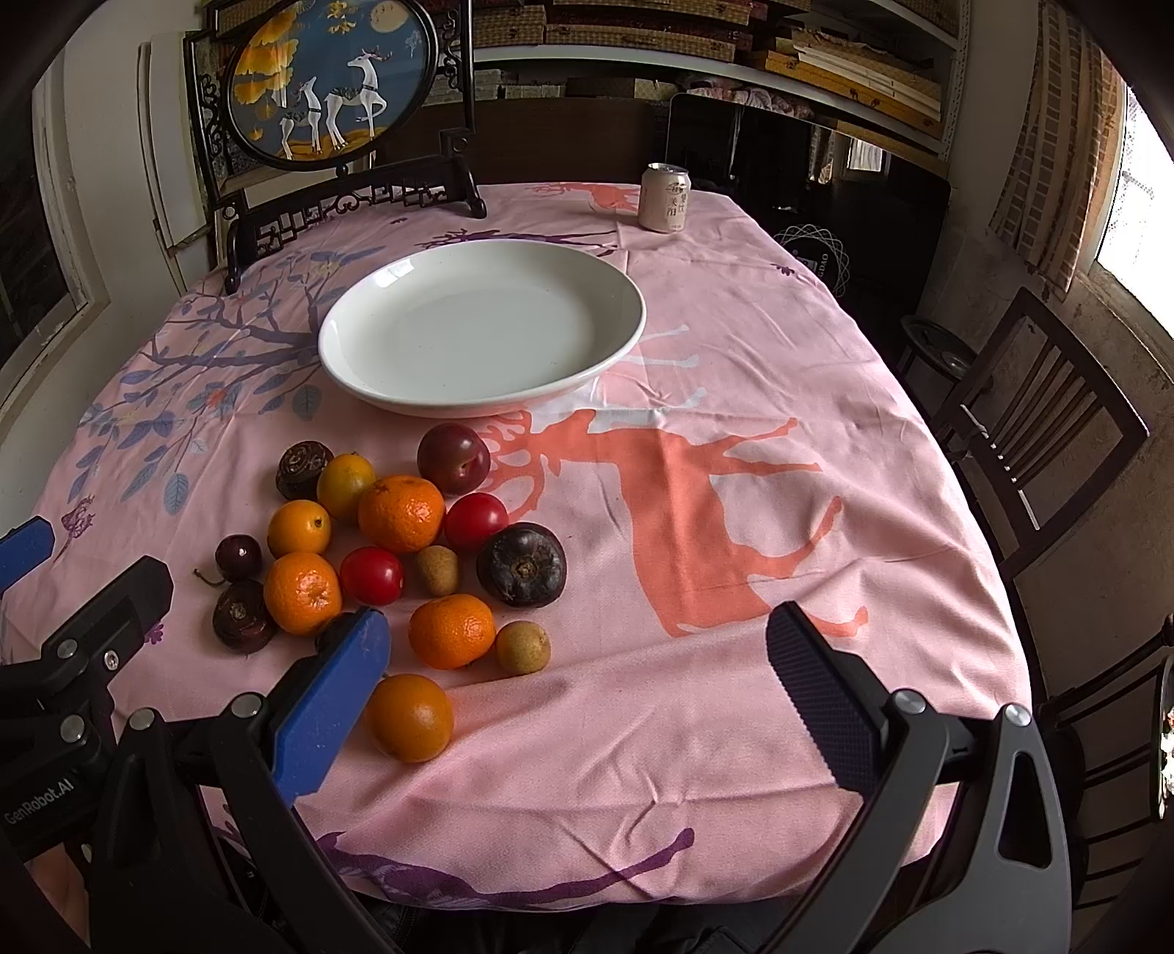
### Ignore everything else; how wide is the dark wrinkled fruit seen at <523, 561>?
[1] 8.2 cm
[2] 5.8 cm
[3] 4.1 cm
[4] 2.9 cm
3

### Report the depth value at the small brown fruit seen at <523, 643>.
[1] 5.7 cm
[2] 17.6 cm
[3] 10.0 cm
2

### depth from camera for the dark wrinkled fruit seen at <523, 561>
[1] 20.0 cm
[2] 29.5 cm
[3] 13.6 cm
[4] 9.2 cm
1

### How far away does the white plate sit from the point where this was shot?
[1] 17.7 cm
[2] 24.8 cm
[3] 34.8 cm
3

